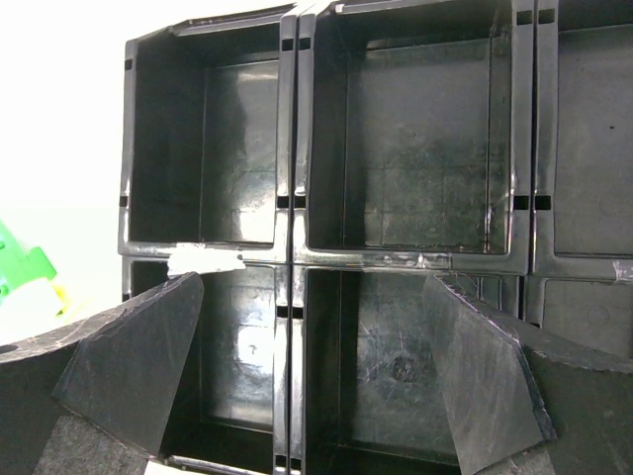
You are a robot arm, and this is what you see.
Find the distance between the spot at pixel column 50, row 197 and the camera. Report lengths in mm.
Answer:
Approximately 368 millimetres.
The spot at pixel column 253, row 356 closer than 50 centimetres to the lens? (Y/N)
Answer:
Y.
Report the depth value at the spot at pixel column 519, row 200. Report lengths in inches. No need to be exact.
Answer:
Its depth is about 7 inches.
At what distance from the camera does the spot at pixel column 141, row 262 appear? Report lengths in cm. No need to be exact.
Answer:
25 centimetres or so.
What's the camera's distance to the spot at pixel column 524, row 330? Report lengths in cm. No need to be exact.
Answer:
Maybe 9 centimetres.
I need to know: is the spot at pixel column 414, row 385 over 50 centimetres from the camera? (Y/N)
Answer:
N.
